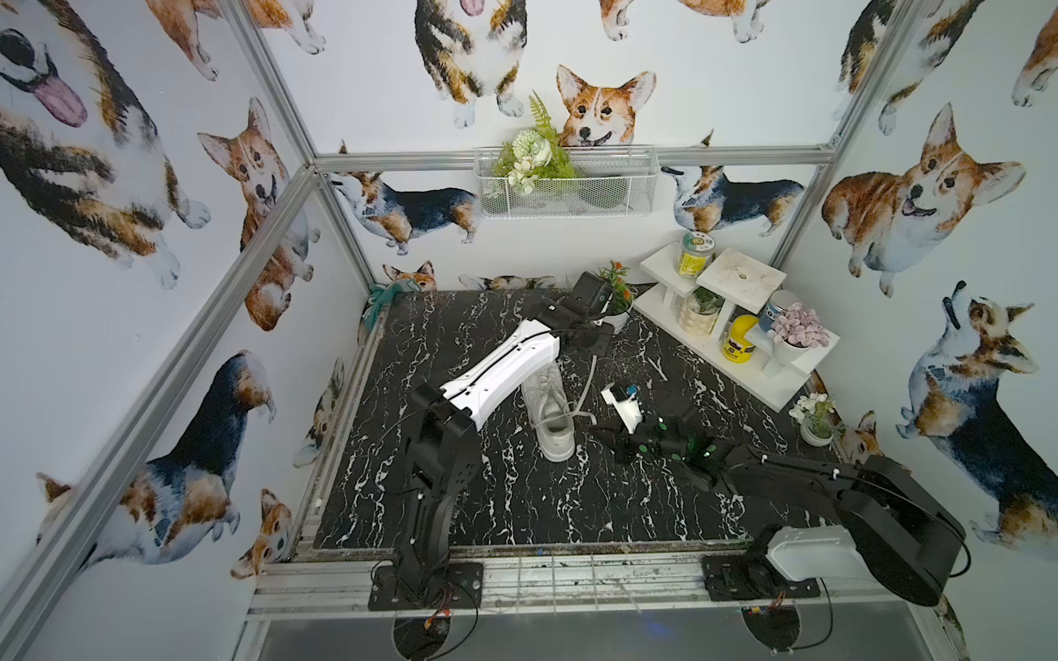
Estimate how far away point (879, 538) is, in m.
0.426
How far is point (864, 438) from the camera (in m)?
0.909
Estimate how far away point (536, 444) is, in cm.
92.8
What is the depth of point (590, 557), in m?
0.786
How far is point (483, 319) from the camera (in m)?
1.176
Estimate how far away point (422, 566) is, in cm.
62.0
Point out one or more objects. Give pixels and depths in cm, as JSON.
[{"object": "blue white can", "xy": [778, 303], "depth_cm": 87.0}, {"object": "cream bumpy pot plant", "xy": [697, 315], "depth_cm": 105.5}, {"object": "yellow round container", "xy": [735, 348], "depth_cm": 100.9}, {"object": "pink flowers white pot", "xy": [799, 329], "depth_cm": 80.4}]
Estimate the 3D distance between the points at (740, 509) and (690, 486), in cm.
10.6
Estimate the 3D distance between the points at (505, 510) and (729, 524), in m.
0.451
